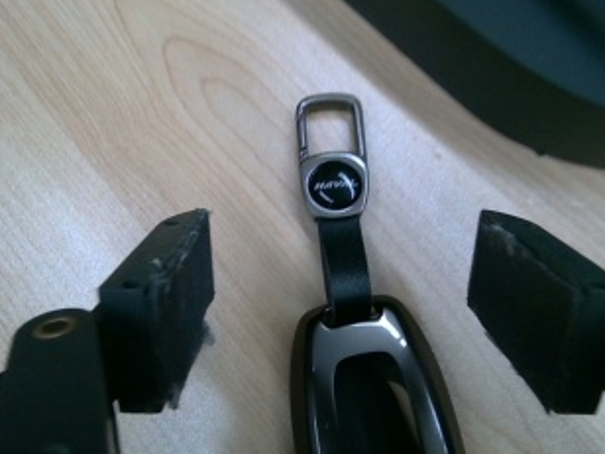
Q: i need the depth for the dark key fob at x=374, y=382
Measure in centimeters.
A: 11.1 cm
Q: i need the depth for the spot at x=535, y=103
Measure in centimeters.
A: 11.8 cm
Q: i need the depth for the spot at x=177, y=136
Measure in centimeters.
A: 13.9 cm
